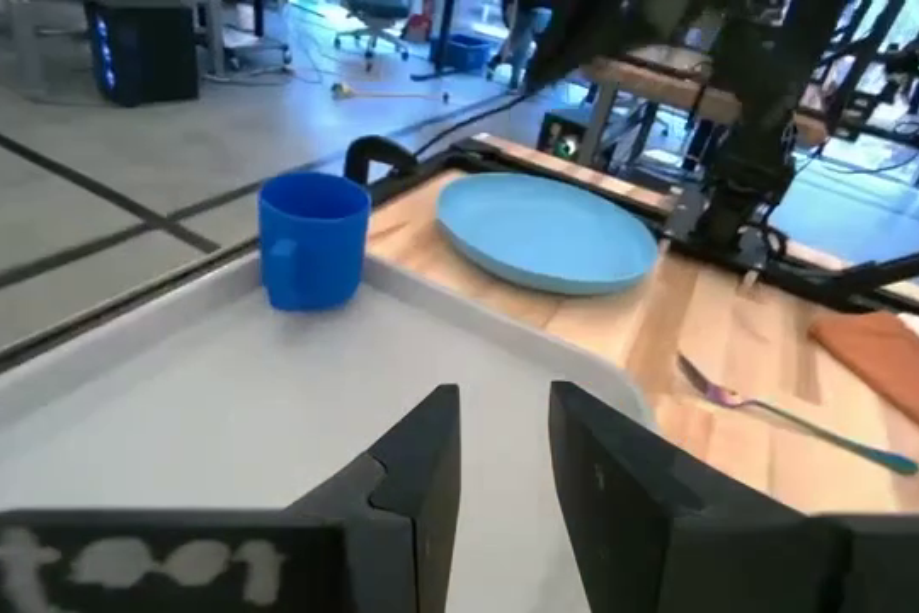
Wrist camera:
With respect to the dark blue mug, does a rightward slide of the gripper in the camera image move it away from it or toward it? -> Away from it.
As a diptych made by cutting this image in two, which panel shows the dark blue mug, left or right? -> Left.
